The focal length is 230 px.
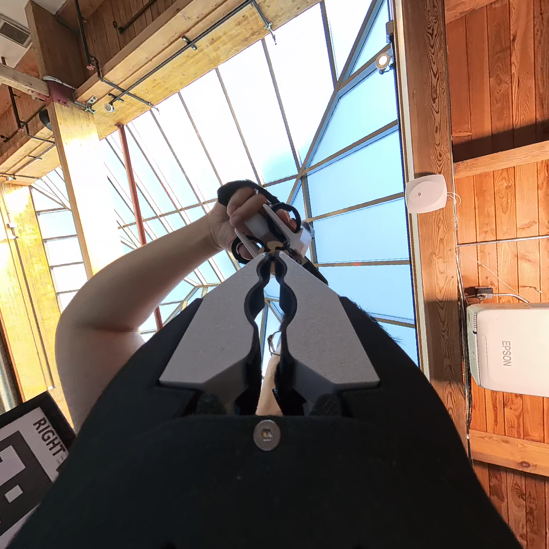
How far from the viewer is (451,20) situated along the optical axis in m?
1.87

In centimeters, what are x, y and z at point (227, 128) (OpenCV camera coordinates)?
(-82.3, -257.4, 405.3)

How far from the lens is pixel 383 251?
3.06m

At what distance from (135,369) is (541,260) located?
2.84 m

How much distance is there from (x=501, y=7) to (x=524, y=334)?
95.72 inches

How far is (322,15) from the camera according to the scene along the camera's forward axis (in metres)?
2.82

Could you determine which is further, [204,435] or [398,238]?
[398,238]

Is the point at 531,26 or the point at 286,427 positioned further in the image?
the point at 531,26

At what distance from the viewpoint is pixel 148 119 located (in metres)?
4.45

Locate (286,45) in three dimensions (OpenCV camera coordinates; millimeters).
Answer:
(162, -3124, 3144)

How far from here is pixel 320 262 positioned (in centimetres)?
410.2

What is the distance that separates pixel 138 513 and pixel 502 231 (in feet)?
9.07

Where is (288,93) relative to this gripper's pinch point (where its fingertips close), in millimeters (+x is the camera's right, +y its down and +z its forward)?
(211, -2672, 3268)

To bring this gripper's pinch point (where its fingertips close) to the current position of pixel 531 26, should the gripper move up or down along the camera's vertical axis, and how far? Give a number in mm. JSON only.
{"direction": "up", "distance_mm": 1815}

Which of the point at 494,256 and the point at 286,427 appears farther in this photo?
the point at 494,256

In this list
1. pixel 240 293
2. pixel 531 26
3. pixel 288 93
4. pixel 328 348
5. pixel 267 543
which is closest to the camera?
pixel 267 543

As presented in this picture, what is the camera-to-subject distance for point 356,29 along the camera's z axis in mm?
2785

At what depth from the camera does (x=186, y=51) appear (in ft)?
10.12

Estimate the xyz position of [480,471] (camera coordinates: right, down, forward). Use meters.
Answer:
(2.032, 1.944, 2.272)

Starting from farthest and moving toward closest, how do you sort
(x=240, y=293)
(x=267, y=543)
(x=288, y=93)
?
(x=288, y=93), (x=240, y=293), (x=267, y=543)

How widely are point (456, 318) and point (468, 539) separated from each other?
85.61 inches

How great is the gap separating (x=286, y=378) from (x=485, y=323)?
189.4 centimetres

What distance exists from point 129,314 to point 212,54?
14.193 feet

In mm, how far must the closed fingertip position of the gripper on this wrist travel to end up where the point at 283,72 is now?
4282

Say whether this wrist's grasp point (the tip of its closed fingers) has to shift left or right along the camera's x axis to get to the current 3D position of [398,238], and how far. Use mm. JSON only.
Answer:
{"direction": "right", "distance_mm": 1542}

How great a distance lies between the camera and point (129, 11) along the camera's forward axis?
3.30 meters

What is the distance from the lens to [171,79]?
140.30 inches
